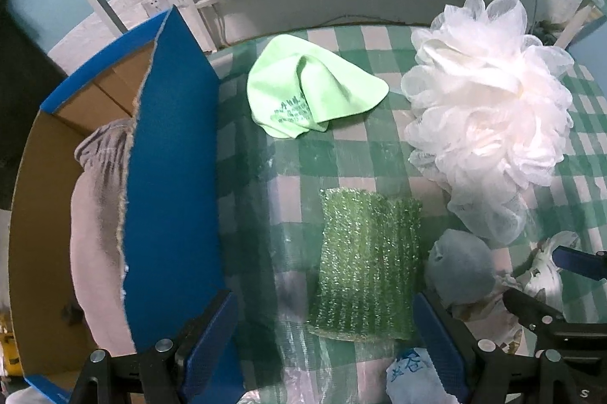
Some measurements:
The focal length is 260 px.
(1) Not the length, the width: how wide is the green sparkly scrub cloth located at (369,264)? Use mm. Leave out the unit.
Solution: 71
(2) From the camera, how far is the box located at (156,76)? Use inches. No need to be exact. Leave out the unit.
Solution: 5
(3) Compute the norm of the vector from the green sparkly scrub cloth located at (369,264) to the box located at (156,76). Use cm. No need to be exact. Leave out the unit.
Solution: 19
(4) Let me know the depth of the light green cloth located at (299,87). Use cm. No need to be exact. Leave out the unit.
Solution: 18
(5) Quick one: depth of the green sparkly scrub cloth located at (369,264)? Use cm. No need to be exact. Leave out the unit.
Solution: 18
